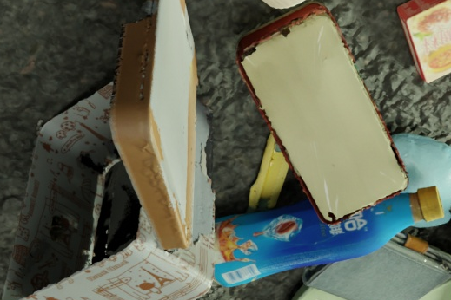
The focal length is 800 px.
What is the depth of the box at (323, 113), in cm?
64.2
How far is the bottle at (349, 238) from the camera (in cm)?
72.6
